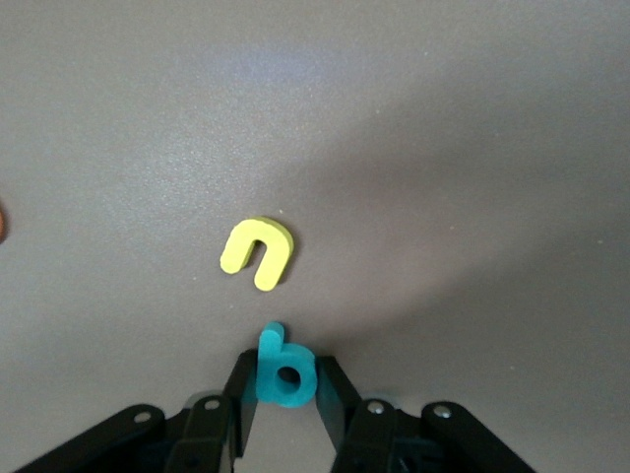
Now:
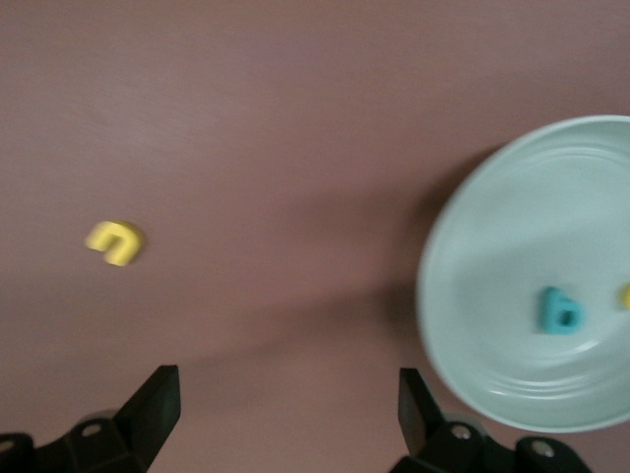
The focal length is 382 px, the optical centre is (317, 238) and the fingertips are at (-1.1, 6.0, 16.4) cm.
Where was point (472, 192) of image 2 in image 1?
out of view
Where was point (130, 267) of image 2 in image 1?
[284, 289]
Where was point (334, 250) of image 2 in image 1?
out of view
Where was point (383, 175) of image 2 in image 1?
out of view
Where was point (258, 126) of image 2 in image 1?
out of view
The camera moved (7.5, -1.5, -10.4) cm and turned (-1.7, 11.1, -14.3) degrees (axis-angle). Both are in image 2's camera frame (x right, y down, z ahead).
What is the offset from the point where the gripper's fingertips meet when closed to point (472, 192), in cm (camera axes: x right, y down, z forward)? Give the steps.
In image 1: out of view, so can't triangulate
Depth ≈ 22.2 cm
Right of the camera = (x − centre x) × depth ÷ focal length = (472 − 317) × 22.2 ÷ 382 = 9.0 cm
Down from the camera = (y − centre y) × depth ÷ focal length = (192 − 238) × 22.2 ÷ 382 = -2.7 cm
From the fingertips = (right, down, depth) − fingertips = (9.0, -2.7, 22.2) − (-1.1, 6.0, 16.4) = (10.1, -8.7, 5.8) cm
Between the fingers? no
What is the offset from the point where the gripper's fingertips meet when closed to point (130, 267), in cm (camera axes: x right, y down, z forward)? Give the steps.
In image 1: (284, 289)
Lens distortion: small
With the camera's turn undone = (284, 289) rotated by (1.7, -11.1, 14.3) degrees = (197, 260)
Parallax in x = 197 − 130 = 67 px
Pixels from centre = 197 − 317 = -120 px
Depth = (focal length × move right − pixels from centre × move ahead) ÷ parallax = (382 × 7.5 − (-120) × (-10.4)) ÷ 67 = (2865 − 1248) ÷ 67 = 1617 ÷ 67 = 24.1 cm
Right of the camera = (x − centre x) × depth ÷ focal length = (130 − 317) × 24.1 ÷ 382 = -11.8 cm
Down from the camera = (y − centre y) × depth ÷ focal length = (267 − 238) × 24.1 ÷ 382 = 1.8 cm
From the fingertips = (right, down, depth) − fingertips = (-11.8, 1.8, 24.1) − (-1.1, 6.0, 16.4) = (-10.7, -4.2, 7.7) cm
Between the fingers? no
